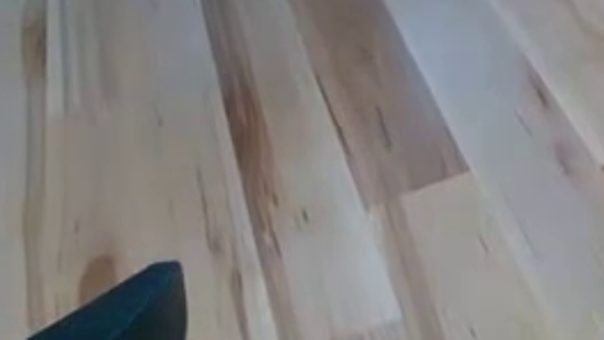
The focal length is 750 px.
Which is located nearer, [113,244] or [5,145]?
[113,244]

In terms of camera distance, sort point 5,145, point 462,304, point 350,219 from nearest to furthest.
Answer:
point 462,304 < point 350,219 < point 5,145

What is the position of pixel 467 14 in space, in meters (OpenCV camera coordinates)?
(0.077, -0.072, 0.343)

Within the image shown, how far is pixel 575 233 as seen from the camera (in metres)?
0.26

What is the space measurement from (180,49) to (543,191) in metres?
0.20

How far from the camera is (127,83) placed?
14.83 inches

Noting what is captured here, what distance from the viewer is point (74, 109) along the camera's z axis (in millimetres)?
374

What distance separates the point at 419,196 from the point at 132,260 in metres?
0.12

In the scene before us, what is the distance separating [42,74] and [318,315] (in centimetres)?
22.1

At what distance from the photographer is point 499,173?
0.926 feet

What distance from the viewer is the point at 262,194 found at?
307mm

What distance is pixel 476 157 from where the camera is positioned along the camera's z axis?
290 millimetres

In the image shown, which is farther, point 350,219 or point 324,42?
point 324,42

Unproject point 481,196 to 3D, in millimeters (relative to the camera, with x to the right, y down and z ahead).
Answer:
(68, 10, 278)

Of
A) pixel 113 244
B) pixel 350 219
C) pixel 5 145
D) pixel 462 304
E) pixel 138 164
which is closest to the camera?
pixel 462 304

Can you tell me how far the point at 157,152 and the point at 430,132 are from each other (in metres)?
0.12

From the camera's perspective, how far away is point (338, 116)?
1.063 feet

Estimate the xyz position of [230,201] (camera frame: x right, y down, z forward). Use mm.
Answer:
(-29, 13, 309)

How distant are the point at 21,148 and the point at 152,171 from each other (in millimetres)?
78

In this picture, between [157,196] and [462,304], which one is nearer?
[462,304]

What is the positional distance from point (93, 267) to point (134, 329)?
0.772 ft

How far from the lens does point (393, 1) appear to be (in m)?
0.36

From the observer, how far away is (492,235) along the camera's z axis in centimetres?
26.6
